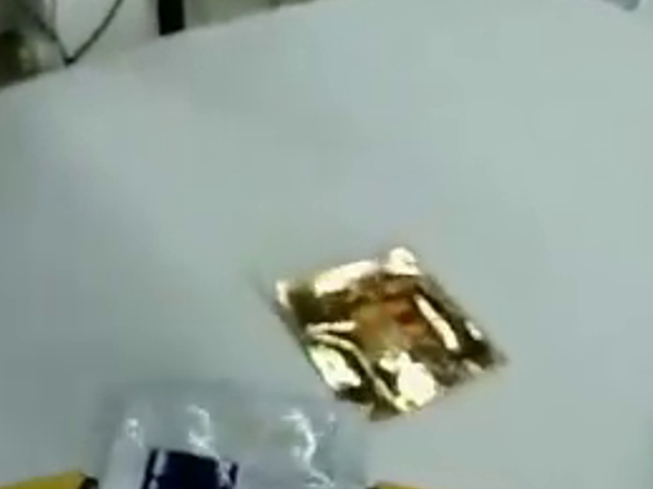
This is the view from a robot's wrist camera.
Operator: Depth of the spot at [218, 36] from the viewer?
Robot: Looks like 403mm.
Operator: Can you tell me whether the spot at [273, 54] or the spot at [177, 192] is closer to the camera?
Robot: It looks like the spot at [177, 192] is nearer.
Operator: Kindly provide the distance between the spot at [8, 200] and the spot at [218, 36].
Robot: My estimate is 243mm.
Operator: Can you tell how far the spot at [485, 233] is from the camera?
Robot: I'd estimate 236mm.
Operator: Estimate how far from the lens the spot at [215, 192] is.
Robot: I'd say 240mm.
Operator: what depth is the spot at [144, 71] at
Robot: The spot at [144, 71] sits about 341mm away.
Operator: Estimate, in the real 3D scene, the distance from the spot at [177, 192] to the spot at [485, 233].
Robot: Just about 141mm.
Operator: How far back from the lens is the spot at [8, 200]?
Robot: 222mm, roughly.
